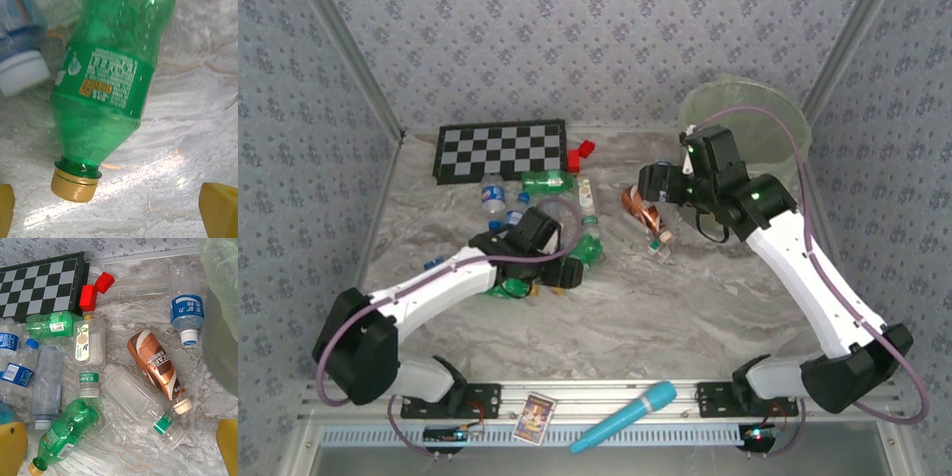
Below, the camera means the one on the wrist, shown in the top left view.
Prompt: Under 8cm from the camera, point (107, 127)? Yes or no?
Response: No

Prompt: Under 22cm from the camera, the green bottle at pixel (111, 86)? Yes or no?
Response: Yes

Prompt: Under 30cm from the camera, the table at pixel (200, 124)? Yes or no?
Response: Yes

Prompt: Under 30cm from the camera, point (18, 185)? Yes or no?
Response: Yes

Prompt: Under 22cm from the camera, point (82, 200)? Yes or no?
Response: Yes

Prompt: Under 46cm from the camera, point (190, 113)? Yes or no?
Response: Yes

